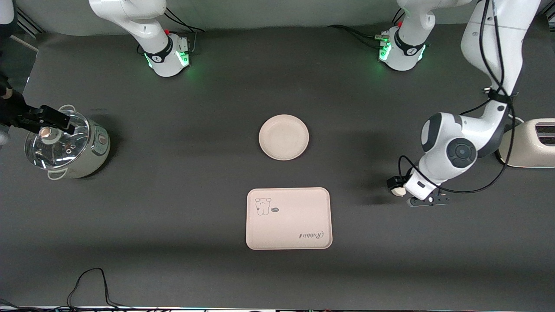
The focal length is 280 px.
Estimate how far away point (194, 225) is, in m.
1.03
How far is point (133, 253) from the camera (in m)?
1.01
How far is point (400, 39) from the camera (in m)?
1.11
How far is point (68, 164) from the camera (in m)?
1.00
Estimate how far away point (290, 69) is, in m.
1.24
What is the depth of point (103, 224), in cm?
104.9
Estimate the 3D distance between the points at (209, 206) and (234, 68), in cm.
61.4
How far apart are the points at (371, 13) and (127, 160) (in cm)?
123.3
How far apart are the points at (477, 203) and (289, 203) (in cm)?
67.4
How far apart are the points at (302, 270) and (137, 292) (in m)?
0.57
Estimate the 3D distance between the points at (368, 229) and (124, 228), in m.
0.89
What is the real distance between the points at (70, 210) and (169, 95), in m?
0.59
